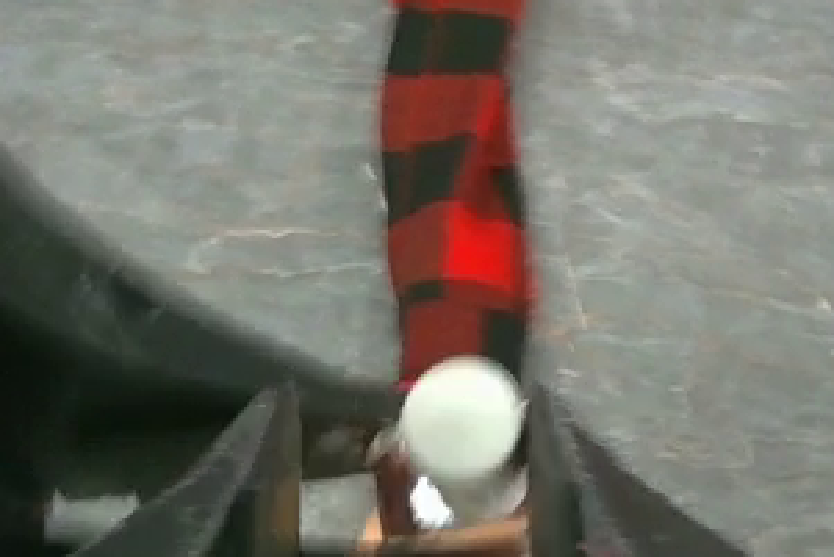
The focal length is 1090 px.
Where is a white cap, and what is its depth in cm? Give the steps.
Pixel: (461, 422)
Opposite edges: (459, 358), (459, 486)
Apparent size = 486 - 358 = 128 px
Physical size ≈ 1.7 cm
Distance from the camera = focal length × physical size / apparent size = 1090 × 1.7 / 128 = 14.5 cm
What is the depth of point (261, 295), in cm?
53.8
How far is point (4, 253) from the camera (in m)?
0.126
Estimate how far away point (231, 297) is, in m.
0.538
